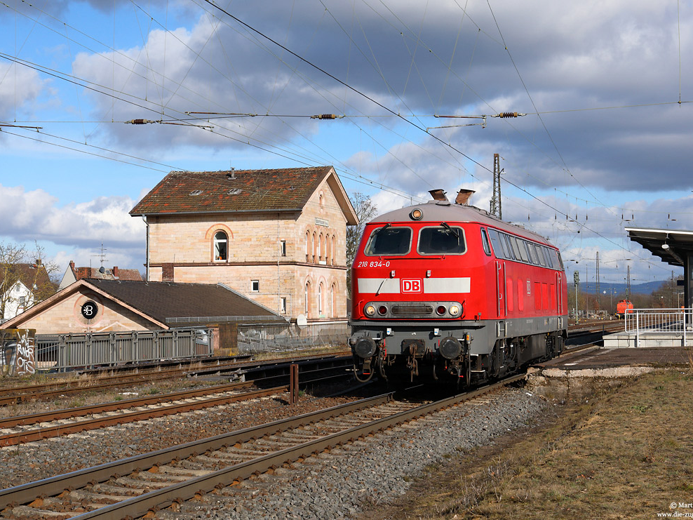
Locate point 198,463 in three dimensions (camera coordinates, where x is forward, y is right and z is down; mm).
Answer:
(9703, -1924, 2651)

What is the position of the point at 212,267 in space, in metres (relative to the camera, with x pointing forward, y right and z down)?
(48.00, -8.62, 0.45)

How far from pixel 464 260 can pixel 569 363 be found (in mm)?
10138

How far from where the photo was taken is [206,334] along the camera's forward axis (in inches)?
1283

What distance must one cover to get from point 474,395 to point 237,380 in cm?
719

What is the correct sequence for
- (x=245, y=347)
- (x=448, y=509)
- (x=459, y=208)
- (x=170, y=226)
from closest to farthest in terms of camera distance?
(x=448, y=509) < (x=459, y=208) < (x=245, y=347) < (x=170, y=226)

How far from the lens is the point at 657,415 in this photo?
1305 cm

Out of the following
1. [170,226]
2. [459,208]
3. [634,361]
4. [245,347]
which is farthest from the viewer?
[170,226]

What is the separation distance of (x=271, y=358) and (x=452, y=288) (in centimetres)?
1840

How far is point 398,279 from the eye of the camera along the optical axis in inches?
602

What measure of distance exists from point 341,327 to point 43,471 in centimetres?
4141

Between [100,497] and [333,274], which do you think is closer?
[100,497]

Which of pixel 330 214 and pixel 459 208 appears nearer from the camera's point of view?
pixel 459 208

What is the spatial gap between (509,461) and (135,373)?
52.5 feet

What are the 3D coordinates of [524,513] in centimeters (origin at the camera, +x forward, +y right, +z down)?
(697, 167, 237)

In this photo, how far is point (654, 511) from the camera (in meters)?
6.84

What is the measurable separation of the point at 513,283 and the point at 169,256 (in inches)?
1387

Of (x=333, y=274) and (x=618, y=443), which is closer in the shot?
(x=618, y=443)

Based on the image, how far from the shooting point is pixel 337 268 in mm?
53409

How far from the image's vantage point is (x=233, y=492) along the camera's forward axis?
821 cm

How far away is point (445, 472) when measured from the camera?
10.3 metres

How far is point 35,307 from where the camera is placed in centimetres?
3421

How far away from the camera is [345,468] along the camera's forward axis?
9570mm
